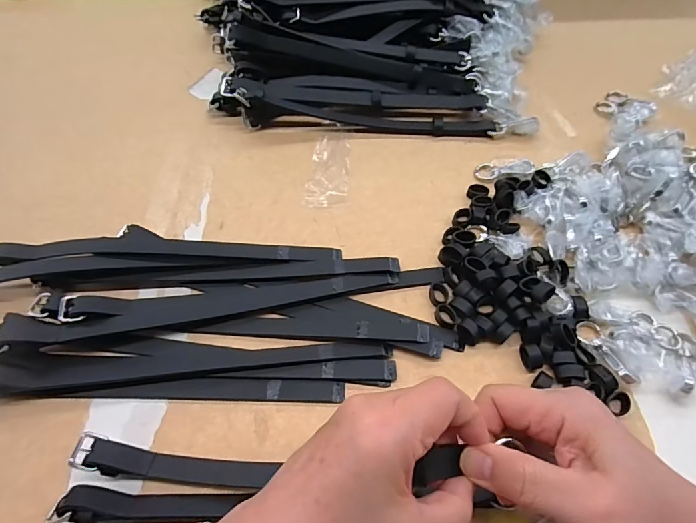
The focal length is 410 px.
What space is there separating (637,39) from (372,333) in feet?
1.90

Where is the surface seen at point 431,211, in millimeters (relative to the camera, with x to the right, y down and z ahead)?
(81, -49, 397)

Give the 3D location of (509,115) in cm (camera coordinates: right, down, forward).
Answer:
(17.9, -16.2, 44.9)

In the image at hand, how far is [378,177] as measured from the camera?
1.380 feet

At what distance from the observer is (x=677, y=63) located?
50.6cm

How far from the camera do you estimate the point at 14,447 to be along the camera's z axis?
0.937 ft

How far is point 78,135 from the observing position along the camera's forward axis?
46.5 centimetres

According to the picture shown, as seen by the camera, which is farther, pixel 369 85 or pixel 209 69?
pixel 209 69

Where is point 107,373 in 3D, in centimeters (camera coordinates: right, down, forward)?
(-18.3, 8.5, 30.9)

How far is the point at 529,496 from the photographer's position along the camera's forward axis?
0.19m

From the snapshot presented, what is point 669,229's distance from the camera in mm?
362

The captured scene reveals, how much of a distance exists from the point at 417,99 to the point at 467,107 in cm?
5.6

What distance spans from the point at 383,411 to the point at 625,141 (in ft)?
1.32

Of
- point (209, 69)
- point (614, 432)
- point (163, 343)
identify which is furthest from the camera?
point (209, 69)

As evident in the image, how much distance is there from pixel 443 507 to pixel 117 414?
239mm

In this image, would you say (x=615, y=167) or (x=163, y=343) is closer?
(x=163, y=343)

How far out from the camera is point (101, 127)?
0.47 meters

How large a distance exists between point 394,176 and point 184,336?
25.2 cm

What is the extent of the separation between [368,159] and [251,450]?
0.977 feet

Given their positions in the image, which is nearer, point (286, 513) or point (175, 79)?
point (286, 513)

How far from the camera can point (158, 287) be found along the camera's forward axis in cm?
35.6

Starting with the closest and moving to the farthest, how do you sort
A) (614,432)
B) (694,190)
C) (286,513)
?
1. (286,513)
2. (614,432)
3. (694,190)

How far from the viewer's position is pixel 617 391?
29.8 cm
